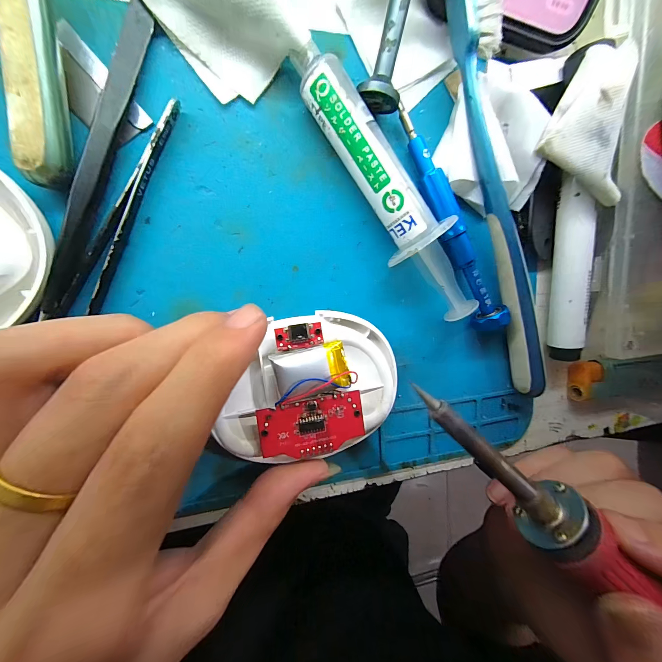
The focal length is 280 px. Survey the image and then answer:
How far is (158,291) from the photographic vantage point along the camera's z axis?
114mm

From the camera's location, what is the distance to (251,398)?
12.0cm

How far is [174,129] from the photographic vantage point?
0.351 feet

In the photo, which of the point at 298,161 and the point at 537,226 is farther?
the point at 537,226

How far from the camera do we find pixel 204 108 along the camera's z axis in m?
0.11

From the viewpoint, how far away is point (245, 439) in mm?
115

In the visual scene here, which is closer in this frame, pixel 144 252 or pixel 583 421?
pixel 144 252

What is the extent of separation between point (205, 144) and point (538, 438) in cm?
22.8

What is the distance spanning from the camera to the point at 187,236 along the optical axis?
11.4cm

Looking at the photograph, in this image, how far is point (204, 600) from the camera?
0.10 meters

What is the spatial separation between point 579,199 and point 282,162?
0.14 metres

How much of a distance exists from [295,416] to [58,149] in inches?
4.81

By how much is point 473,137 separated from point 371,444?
148 mm

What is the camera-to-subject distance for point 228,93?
10.8 centimetres

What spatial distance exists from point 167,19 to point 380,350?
146 millimetres

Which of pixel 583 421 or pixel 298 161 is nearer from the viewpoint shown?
pixel 298 161

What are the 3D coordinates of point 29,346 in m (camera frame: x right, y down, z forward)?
(-0.074, 0.004, 0.070)

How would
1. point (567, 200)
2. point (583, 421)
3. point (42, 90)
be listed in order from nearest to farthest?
1. point (42, 90)
2. point (567, 200)
3. point (583, 421)

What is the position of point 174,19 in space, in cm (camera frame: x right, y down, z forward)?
(-5.5, -10.9, 9.9)

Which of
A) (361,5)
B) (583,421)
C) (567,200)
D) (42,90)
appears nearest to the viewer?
(42,90)

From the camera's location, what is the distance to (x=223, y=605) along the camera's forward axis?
3.97 inches

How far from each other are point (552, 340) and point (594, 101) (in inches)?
4.14

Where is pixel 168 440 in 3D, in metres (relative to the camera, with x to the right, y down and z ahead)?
(-0.037, 0.025, 0.064)
